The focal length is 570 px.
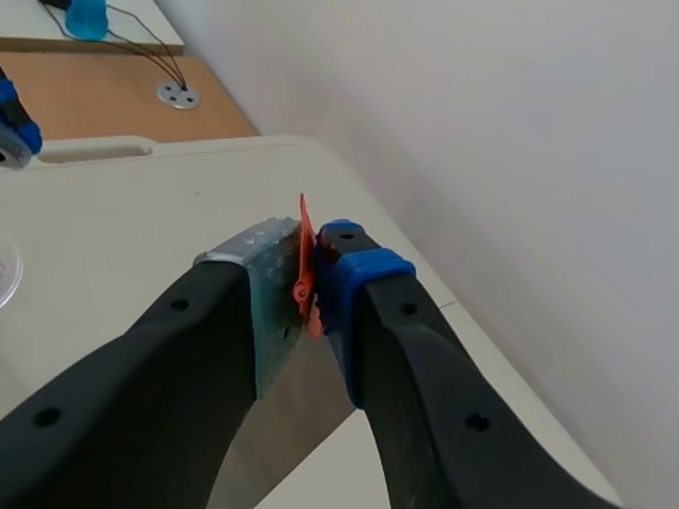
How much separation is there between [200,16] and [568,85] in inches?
29.67

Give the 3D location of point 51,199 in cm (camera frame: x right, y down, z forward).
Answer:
(-23.3, -4.5, 47.0)

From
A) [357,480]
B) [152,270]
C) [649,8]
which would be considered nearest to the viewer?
[357,480]

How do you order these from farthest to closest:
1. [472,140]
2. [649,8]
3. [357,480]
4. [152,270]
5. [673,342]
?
1. [472,140]
2. [673,342]
3. [649,8]
4. [152,270]
5. [357,480]

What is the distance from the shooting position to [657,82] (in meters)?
0.53

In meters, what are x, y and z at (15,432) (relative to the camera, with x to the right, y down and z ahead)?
(-0.035, 0.019, 0.064)

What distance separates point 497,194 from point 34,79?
71.0cm

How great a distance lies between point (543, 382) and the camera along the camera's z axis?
2.291ft

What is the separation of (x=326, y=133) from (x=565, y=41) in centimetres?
40.6

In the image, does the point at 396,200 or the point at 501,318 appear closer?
the point at 501,318

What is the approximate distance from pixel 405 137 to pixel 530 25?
8.95 inches

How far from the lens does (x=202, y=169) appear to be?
56.4 centimetres

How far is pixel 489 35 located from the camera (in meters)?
0.65

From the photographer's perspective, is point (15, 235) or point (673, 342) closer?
point (15, 235)

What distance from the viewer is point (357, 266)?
0.342ft

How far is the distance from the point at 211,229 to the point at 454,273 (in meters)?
0.37

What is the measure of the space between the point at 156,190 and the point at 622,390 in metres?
0.53

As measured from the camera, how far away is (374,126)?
81.4 centimetres

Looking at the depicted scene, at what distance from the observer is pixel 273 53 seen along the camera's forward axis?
0.94 meters

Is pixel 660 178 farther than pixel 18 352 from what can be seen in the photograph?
Yes

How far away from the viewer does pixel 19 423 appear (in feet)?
0.21

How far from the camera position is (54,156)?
0.52 meters

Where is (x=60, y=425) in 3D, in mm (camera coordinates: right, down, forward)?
(-31, 19, 65)
